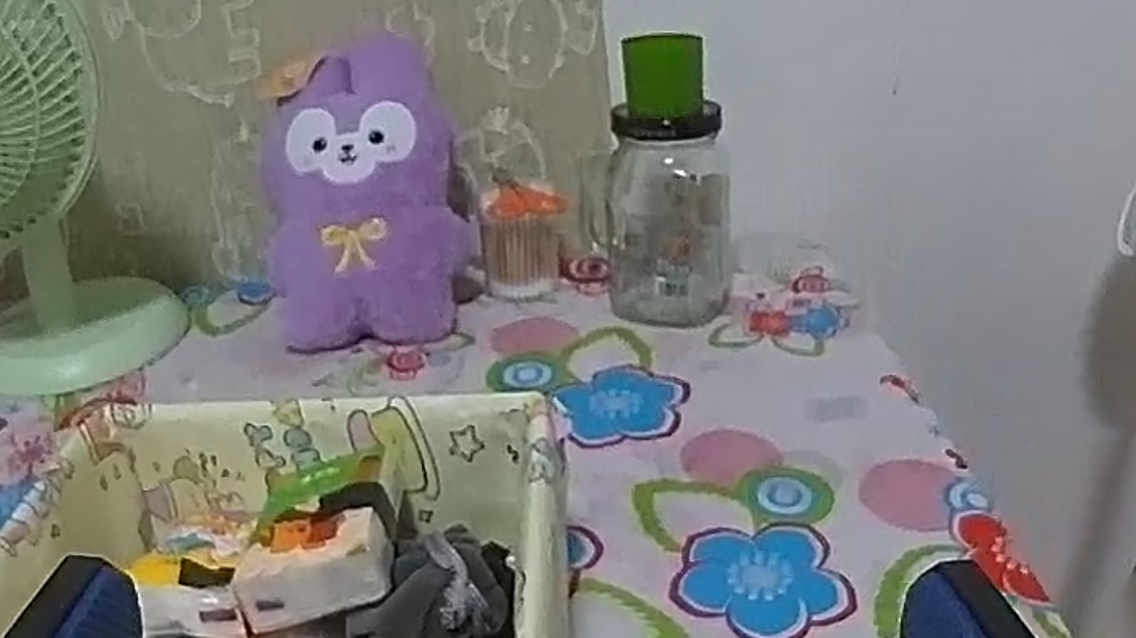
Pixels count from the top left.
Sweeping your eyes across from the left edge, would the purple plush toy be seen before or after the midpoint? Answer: before
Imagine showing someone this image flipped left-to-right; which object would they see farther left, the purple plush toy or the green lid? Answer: the green lid
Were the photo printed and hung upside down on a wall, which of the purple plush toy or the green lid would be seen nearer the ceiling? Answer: the purple plush toy
